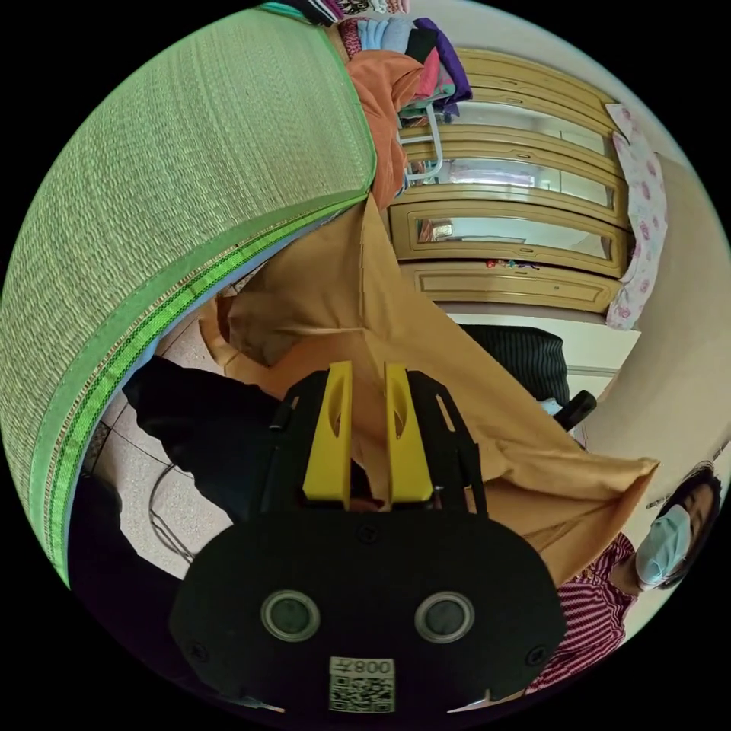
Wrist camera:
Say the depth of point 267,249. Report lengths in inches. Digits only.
7.5
